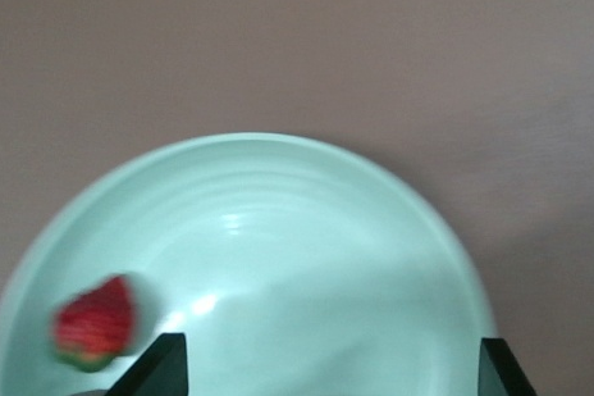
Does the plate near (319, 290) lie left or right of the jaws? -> left
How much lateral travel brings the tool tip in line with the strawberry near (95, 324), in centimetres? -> 9.5 left
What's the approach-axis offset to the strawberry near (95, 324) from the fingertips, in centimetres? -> 2.8
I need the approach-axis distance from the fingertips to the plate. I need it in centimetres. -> 6.1
